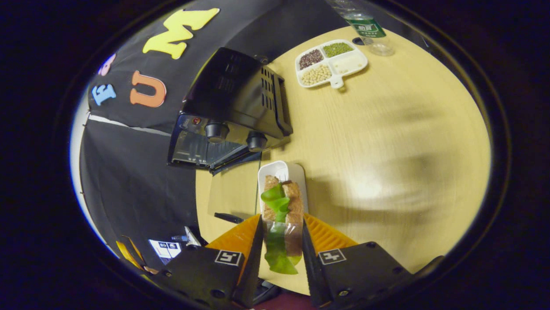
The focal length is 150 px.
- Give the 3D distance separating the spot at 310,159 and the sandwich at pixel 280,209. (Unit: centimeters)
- About 15.2cm.
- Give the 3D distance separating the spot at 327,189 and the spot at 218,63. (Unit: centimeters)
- About 31.9cm.
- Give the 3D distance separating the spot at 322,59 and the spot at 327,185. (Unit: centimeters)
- About 30.6cm.
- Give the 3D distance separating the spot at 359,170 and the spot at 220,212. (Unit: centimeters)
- About 52.2cm.
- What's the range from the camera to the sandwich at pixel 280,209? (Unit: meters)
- About 0.120m.
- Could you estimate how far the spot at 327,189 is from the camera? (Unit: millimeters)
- About 215mm.
